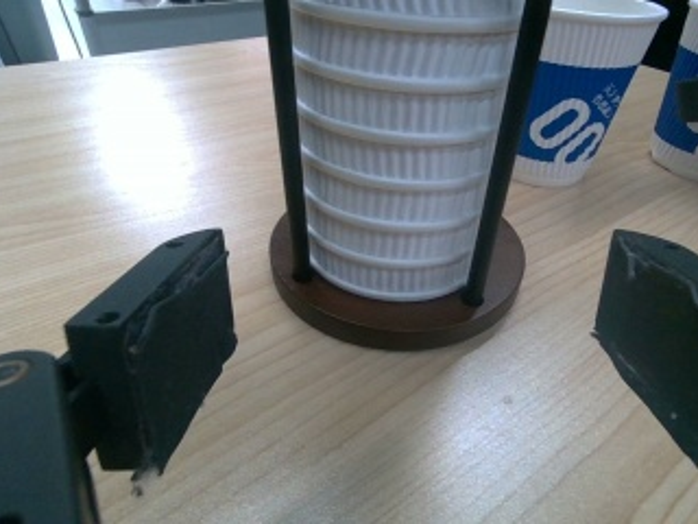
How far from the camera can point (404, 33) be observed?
118 millimetres

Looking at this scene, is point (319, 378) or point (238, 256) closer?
point (319, 378)

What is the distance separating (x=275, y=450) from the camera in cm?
14.0

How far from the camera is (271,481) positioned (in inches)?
5.21

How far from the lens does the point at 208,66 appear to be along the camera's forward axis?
42.3 cm

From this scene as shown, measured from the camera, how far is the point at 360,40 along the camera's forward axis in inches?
4.81

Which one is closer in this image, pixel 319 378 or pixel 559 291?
pixel 319 378

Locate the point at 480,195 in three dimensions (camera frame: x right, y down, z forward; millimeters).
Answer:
(43, -22, 153)

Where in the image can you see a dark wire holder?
[393,317]

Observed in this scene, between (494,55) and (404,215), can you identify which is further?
(404,215)

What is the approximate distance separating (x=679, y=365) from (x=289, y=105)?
0.380 ft

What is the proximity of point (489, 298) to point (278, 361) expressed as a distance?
8.0 centimetres

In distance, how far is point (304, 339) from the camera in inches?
6.82

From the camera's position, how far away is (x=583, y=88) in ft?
0.732

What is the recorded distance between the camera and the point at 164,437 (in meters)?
0.078

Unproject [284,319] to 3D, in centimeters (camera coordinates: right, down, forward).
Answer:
(-2.4, 2.2, 18.1)

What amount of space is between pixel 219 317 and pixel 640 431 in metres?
0.131

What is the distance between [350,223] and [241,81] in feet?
0.943
